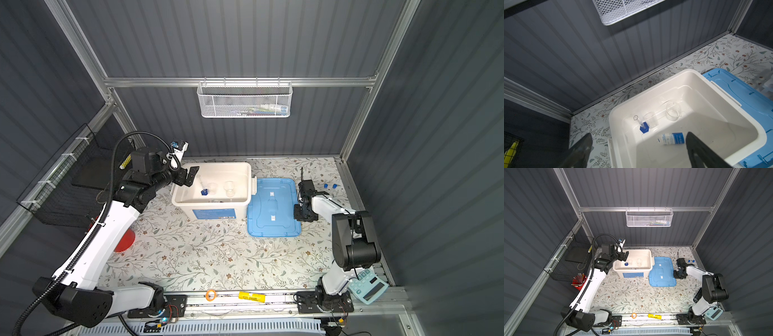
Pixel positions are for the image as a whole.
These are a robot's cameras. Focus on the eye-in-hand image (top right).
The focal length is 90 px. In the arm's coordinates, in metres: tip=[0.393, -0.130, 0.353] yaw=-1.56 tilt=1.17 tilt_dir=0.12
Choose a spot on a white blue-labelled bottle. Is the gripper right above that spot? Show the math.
White blue-labelled bottle: at (671, 138)
Going straight down, the gripper lands at: (661, 158)
Gap right in the picture ≈ 0.049 m
Gap up in the picture ≈ 0.053 m
Picture right, in the arm's axes = (cos(yaw), sin(yaw)) = (cos(-1.56), sin(-1.56)) = (0.011, -1.000)
Picture up, in the arm's axes = (-sin(yaw), cos(yaw)) = (1.000, 0.011)
Move = gap right × picture right + gap up × picture up = 0.049 × (0.011, -1.000) + 0.053 × (1.000, 0.011) = (0.054, -0.048) m
New position = tip + move = (0.393, -0.130) + (0.054, -0.048) = (0.447, -0.178) m
Distance to move = √(0.054² + (-0.048)²) = 0.072 m
Lined up (within 0.02 m)? 0.072 ≥ 0.02, so no
